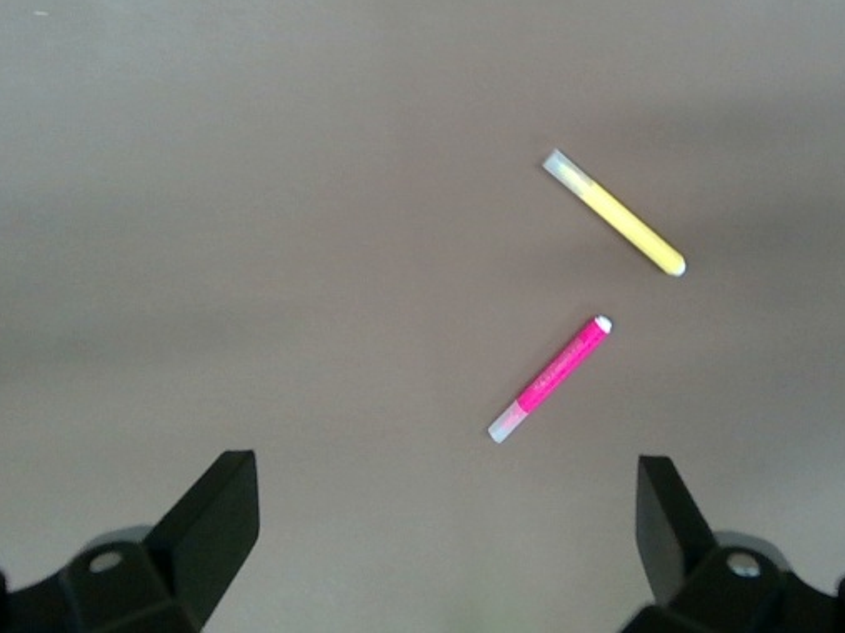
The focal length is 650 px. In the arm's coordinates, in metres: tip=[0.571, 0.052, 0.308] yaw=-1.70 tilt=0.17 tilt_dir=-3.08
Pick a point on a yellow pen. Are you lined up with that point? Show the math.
Yellow pen: pixel (570, 175)
Spot straight below the gripper: (462, 198)
Offset right in the picture: about 0.076 m
Offset up in the picture: about 0.017 m
Picture right, in the arm's axes = (cos(yaw), sin(yaw)) = (cos(-1.70), sin(-1.70)) = (-0.129, -0.992)
Picture up, in the arm's axes = (-sin(yaw), cos(yaw)) = (0.992, -0.129)
Move = offset right * picture right + offset up * picture up = 0.076 * (-0.129, -0.992) + 0.017 * (0.992, -0.129) = (0.007, -0.078) m
New position = tip + move = (0.571, 0.052) + (0.007, -0.078) = (0.578, -0.026) m
Length of the move = sqrt(0.007^2 + (-0.078)^2) = 0.078 m
Lined up (within 0.02 m)? 0.078 >= 0.02, so no
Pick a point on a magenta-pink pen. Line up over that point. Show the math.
Magenta-pink pen: pixel (589, 337)
Spot straight below the gripper: (462, 198)
Offset right in the picture: about 0.095 m
Offset up in the picture: about -0.111 m
Picture right, in the arm's axes = (cos(yaw), sin(yaw)) = (cos(-1.70), sin(-1.70)) = (-0.129, -0.992)
Picture up, in the arm's axes = (-sin(yaw), cos(yaw)) = (0.992, -0.129)
Move = offset right * picture right + offset up * picture up = 0.095 * (-0.129, -0.992) + (-0.111) * (0.992, -0.129) = (-0.122, -0.080) m
New position = tip + move = (0.571, 0.052) + (-0.122, -0.080) = (0.449, -0.028) m
Length of the move = sqrt((-0.122)^2 + (-0.080)^2) = 0.146 m
Already lined up (within 0.02 m)? 0.146 >= 0.02, so no
